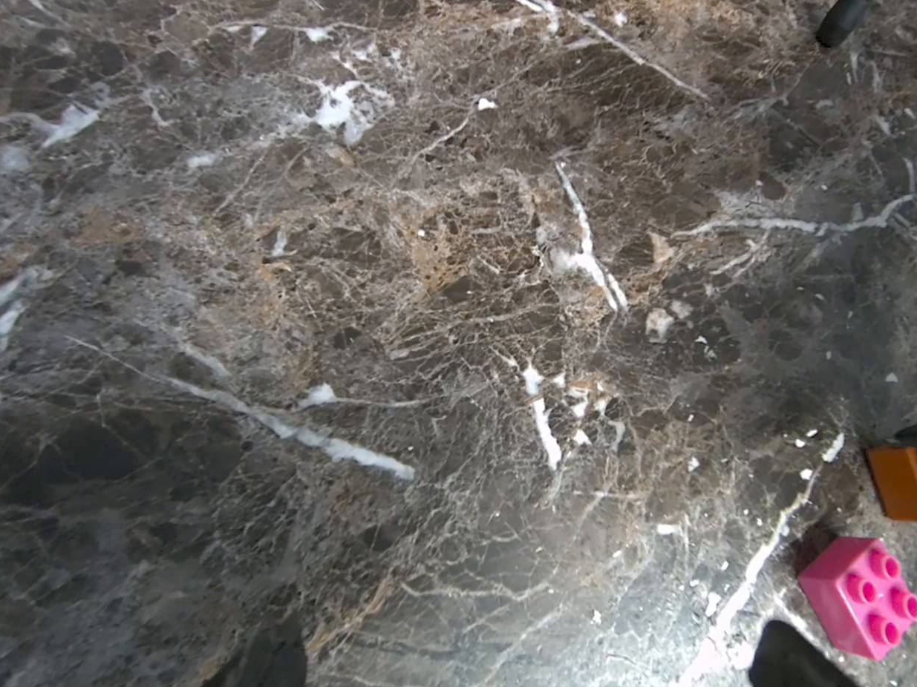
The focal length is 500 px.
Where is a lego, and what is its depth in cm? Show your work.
Position in the image: (865, 605)
Endpoints: (820, 621), (900, 576)
Size in the image = √((900 − 820)² + (621 − 576)²) = 92 px
Physical size ≈ 3.7 cm
Distance = focal length × physical size ÷ size in the image = 500 × 3.7 ÷ 92 = 20.1 cm
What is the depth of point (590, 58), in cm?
25.5
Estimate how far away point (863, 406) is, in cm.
25.0
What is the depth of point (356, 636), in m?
0.161
